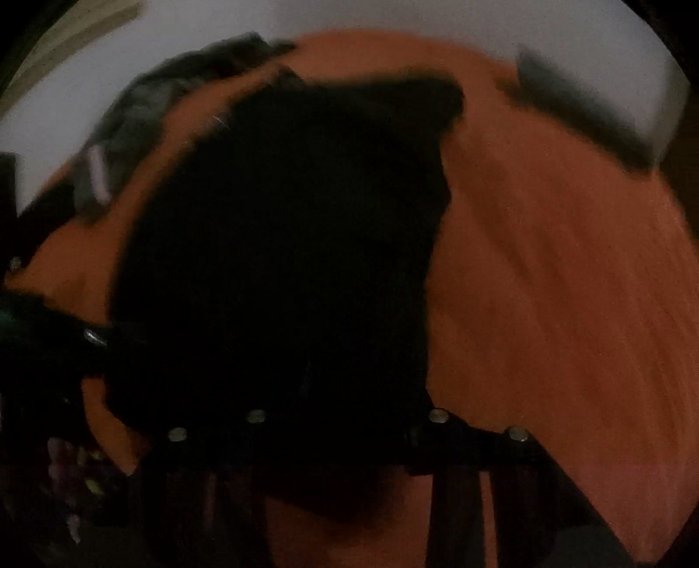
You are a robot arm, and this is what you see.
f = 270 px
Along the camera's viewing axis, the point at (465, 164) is 24cm out.
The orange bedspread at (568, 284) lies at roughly 17cm from the camera.
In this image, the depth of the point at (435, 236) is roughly 19cm.
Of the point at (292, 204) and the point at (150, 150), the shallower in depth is the point at (292, 204).
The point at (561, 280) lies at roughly 17cm from the camera.
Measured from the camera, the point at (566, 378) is 14cm away.
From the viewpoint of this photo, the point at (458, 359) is 15cm away.
